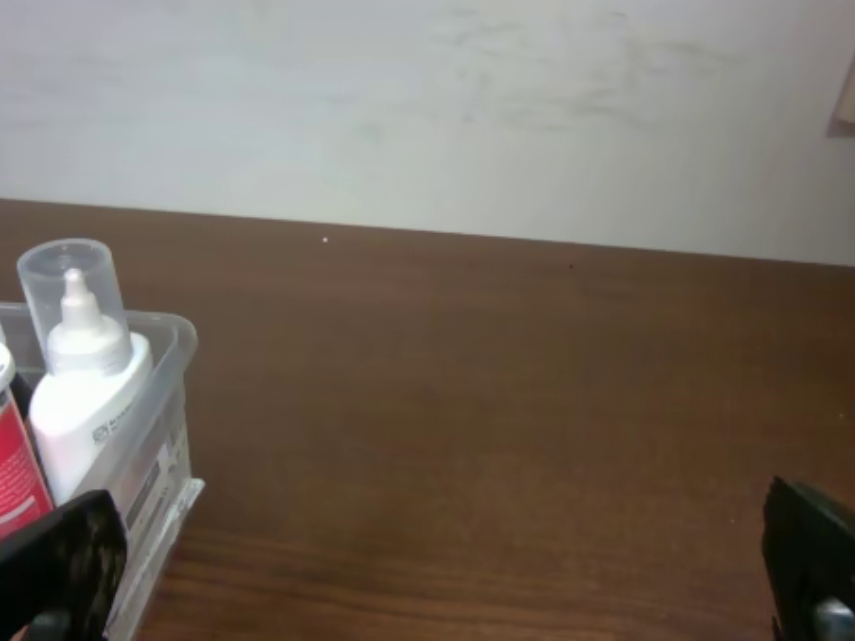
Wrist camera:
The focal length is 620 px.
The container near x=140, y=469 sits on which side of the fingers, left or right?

Left

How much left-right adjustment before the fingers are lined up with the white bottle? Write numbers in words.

Five inches left

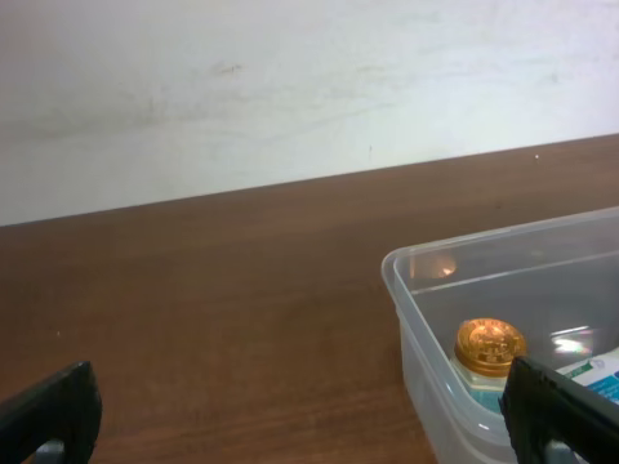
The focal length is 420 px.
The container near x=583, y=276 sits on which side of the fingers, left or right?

Right

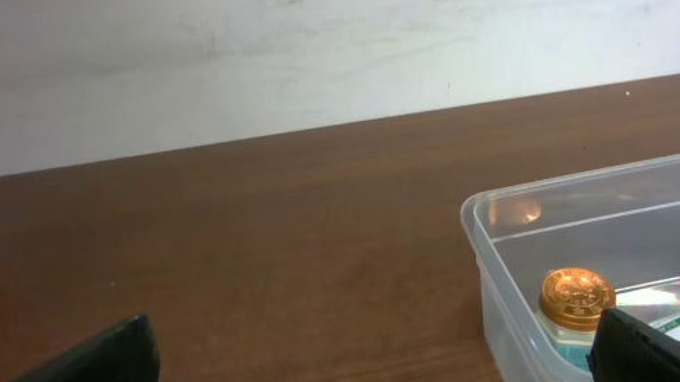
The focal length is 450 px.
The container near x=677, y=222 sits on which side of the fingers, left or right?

Right

